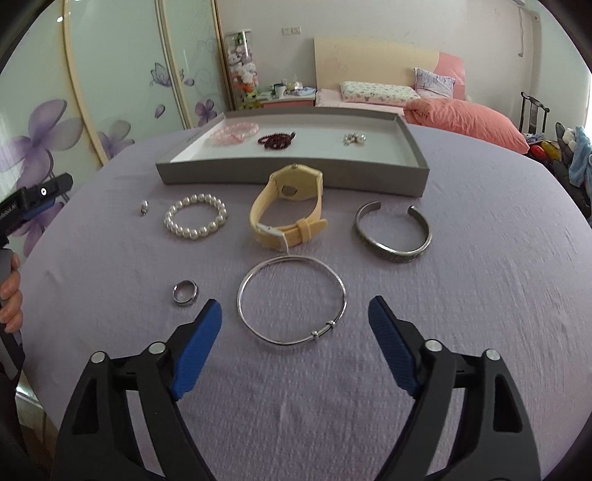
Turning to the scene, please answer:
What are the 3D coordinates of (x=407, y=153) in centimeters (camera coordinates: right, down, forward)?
(14.7, -11.4, 25.9)

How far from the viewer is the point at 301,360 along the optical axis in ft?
0.393

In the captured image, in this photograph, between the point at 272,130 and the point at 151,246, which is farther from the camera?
the point at 272,130

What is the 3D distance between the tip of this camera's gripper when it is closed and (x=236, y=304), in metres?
0.047

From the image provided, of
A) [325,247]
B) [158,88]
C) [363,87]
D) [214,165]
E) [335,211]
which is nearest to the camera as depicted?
[325,247]

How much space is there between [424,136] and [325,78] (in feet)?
6.151

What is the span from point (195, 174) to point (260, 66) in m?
2.163

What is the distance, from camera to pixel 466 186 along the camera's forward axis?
22.2cm

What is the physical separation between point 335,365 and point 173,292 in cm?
12.6

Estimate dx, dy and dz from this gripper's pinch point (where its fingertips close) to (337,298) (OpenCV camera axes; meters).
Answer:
(0.027, 0.002, 0.017)

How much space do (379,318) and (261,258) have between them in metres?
0.104

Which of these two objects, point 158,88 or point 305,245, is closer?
point 305,245

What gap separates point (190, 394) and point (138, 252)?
6.00 inches

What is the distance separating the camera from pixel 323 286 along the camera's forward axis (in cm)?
15.3

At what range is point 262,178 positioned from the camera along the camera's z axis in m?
0.234

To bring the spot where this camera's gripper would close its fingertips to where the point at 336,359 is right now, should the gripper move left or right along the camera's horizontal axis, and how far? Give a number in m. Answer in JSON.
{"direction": "right", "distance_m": 0.023}

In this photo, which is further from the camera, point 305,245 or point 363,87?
point 363,87

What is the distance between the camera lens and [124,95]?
2.558 feet

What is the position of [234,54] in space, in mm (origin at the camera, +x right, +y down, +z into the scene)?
(-542, -1657, 1476)

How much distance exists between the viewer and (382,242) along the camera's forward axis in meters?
0.174

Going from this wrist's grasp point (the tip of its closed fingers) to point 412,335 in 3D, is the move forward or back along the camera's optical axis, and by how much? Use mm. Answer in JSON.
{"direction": "back", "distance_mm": 55}

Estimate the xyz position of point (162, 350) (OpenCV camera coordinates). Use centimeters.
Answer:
(-4.8, 4.0, 6.5)

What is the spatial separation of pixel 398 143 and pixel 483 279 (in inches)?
9.33

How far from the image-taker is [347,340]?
0.411 feet

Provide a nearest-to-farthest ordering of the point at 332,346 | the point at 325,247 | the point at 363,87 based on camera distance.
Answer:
the point at 332,346 < the point at 325,247 < the point at 363,87

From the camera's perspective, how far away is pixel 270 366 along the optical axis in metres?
0.118

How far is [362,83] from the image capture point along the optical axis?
160.2 centimetres
